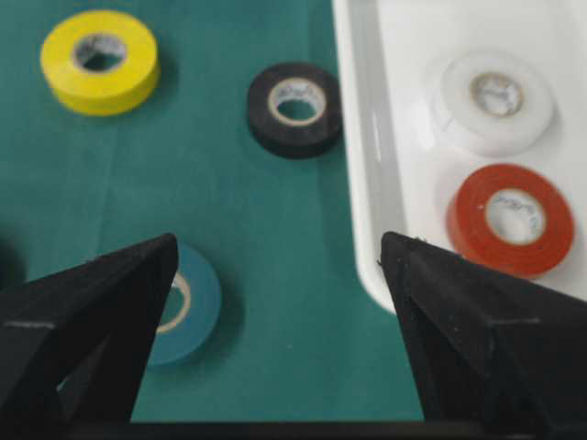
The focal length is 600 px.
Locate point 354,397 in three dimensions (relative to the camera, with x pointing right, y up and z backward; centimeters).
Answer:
(3.5, -9.2, -32.4)

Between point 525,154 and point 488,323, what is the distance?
0.338 metres

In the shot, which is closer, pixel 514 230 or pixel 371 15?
pixel 514 230

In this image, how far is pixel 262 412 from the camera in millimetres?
317

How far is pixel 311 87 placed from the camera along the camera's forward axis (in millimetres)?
392

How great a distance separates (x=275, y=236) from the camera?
36.3 centimetres

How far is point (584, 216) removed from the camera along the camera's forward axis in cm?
38.0

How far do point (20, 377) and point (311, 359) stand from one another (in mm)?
261

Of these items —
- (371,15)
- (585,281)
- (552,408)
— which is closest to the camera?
(552,408)

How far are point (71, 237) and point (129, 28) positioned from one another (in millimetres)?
149

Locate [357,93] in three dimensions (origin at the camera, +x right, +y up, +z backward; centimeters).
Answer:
(4.1, 8.2, -36.0)

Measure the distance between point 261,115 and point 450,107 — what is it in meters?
0.123

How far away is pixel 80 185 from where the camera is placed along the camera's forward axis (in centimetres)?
36.9

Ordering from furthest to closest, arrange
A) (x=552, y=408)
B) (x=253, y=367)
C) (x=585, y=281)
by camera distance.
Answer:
(x=585, y=281) > (x=253, y=367) > (x=552, y=408)

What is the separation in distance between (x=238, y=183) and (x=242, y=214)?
0.022 m

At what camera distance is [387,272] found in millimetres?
149

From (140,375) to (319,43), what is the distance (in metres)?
0.346

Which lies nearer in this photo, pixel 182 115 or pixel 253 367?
pixel 253 367

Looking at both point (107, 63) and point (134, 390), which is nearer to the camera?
point (134, 390)

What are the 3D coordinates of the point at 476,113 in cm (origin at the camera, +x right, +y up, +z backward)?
(12.1, 7.5, -38.5)

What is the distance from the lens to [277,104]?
400 millimetres

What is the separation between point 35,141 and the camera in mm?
380

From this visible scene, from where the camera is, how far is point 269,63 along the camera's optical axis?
41.9 centimetres
